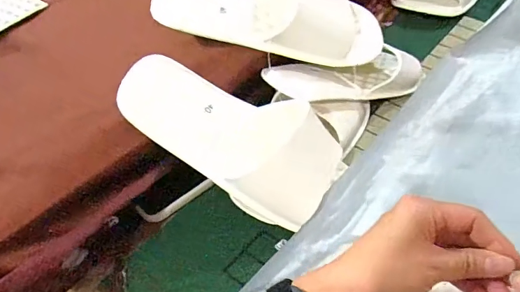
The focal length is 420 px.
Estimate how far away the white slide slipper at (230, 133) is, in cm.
38.2
